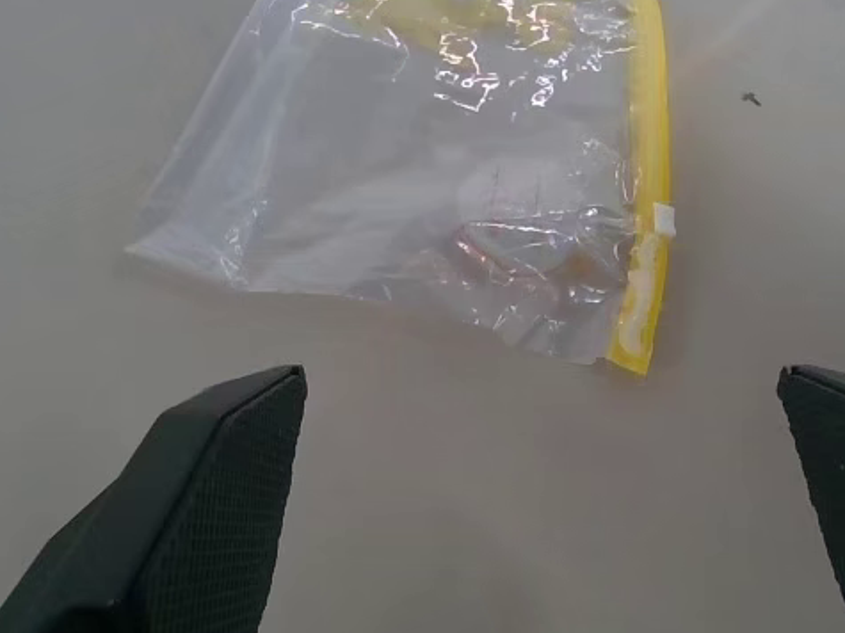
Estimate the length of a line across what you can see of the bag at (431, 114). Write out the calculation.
Actual size ≈ 14.5 cm
Endpoints: (219, 69), (666, 165)
Size in pixels = √((666 - 219)² + (165 - 69)²) = 457 px
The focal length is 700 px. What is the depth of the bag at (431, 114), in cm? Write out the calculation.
Depth = focal length × actual size / size in pixels = 700 × 14.5 / 457 = 22.2 cm
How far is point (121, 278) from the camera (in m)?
0.167
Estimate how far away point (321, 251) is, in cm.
17.9
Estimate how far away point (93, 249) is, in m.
0.171
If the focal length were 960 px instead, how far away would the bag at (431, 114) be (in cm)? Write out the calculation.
Depth = focal length × actual size / size in pixels = 960 × 14.5 / 457 = 30.5 cm
